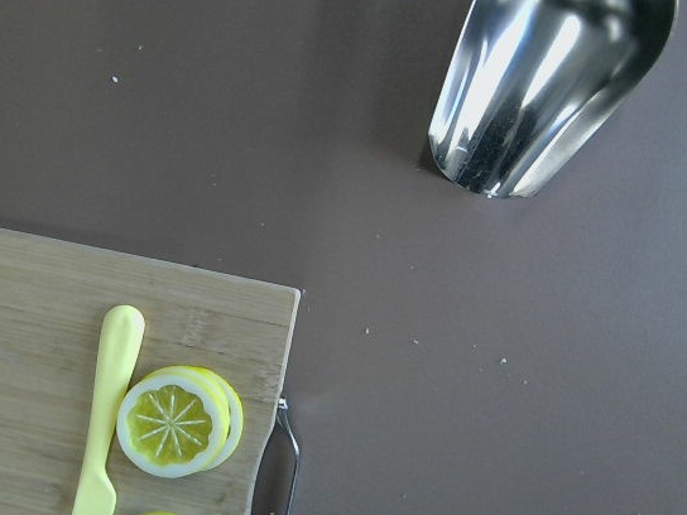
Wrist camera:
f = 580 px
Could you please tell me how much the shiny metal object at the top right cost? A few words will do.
Sorry, the photo can't tell.
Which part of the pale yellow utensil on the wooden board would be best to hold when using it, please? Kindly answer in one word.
Handle
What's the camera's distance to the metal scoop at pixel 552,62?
Around 305 mm
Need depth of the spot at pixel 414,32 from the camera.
Around 330 mm
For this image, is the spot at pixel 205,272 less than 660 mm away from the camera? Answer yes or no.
Yes
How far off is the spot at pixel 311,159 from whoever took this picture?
Around 336 mm
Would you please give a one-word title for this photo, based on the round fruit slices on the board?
Lemon
